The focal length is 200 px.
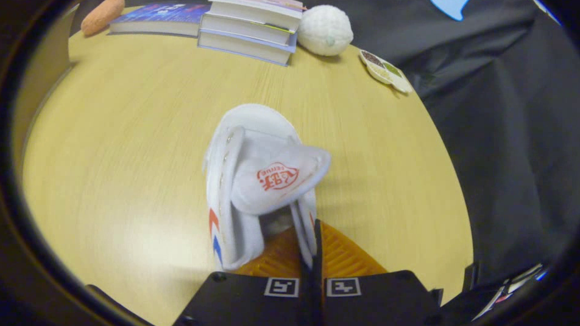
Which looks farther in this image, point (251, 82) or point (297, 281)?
point (251, 82)

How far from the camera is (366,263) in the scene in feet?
0.297

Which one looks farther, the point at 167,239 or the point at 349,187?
the point at 349,187

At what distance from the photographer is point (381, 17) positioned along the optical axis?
45.5 centimetres

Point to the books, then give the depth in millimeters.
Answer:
(250, 23), 241 millimeters

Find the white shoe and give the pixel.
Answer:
[259, 178]

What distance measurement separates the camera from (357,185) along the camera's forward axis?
237mm

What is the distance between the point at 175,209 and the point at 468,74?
3.641 feet

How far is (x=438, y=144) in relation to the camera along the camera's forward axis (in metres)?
0.375

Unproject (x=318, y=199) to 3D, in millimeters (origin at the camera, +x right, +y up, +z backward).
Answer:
(29, -45, -208)

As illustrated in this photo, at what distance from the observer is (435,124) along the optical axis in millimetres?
764

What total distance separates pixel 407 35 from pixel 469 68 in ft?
1.265

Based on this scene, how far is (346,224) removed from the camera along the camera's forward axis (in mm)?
203

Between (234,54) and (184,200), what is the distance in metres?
0.280

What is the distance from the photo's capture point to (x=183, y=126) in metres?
0.192

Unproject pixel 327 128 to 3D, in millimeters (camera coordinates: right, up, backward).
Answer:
(52, 56, -272)

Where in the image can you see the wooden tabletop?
[120, 136]

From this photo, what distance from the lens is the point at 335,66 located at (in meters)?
0.387

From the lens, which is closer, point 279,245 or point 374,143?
point 279,245

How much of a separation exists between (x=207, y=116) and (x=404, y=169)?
297 millimetres
